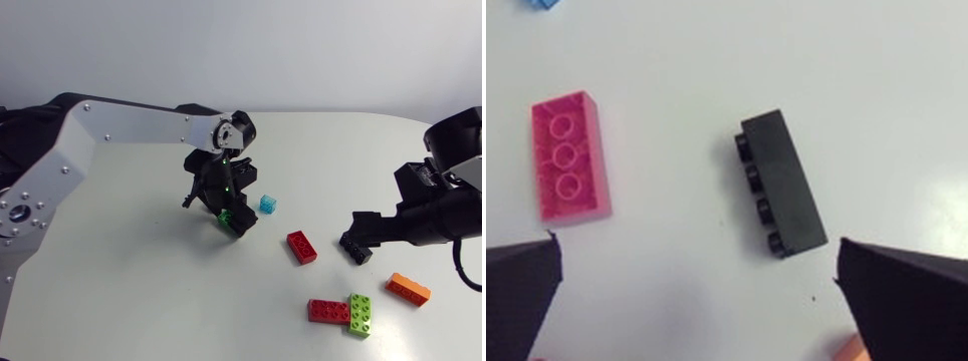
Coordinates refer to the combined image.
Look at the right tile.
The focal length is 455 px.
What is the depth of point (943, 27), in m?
0.236
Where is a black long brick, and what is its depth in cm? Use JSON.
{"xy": [781, 182], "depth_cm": 19.0}
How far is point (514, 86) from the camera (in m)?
0.260
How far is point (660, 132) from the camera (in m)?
0.238
